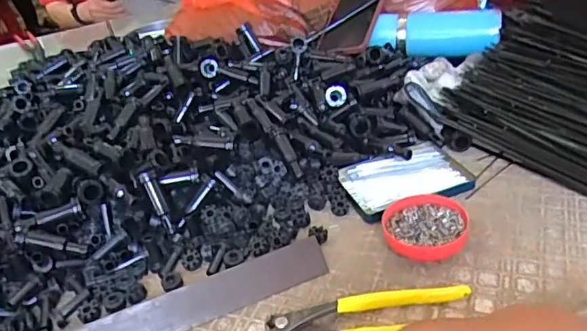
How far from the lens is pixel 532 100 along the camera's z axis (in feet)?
2.066

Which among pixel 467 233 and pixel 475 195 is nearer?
pixel 467 233

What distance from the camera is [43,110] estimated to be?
0.693 meters

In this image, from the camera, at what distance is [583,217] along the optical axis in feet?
1.629

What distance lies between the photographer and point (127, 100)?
2.213 feet

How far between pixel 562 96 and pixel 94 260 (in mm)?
553

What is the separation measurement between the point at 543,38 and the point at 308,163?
0.369 meters

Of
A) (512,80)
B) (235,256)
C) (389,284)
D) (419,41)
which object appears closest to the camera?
(389,284)

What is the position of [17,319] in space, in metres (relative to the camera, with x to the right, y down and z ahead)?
(-0.241, 0.134, 0.461)

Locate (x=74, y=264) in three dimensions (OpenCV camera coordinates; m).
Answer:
(-0.221, 0.099, 0.531)

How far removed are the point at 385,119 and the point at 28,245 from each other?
16.85 inches

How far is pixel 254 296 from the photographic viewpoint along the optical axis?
0.470m

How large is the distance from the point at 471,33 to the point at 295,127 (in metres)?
0.333

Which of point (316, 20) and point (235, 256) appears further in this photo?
point (316, 20)

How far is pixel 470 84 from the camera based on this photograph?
689 millimetres

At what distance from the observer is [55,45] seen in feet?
4.585

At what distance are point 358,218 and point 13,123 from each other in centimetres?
49.9

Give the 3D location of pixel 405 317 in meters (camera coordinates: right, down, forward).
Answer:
(0.091, 0.123, 0.427)

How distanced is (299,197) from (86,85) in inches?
14.47

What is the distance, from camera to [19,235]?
51.2 centimetres

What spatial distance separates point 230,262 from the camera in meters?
0.507

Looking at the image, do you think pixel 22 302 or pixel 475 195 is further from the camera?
pixel 475 195

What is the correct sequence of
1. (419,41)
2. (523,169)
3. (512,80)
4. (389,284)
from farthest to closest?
(419,41)
(512,80)
(523,169)
(389,284)
